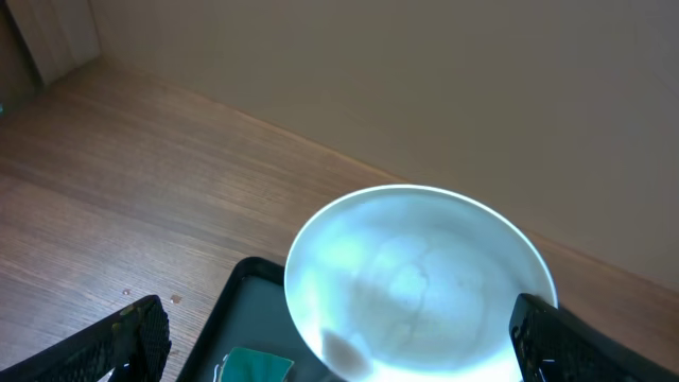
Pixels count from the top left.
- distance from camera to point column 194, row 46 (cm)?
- about 56.0 cm
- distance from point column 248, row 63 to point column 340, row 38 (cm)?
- about 16.4 cm
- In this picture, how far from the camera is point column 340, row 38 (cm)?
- about 48.6 cm
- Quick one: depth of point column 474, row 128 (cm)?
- about 52.4 cm
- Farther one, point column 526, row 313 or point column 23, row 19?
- point column 23, row 19
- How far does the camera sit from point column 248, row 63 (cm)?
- about 55.6 cm
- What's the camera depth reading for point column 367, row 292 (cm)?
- about 26.7 cm
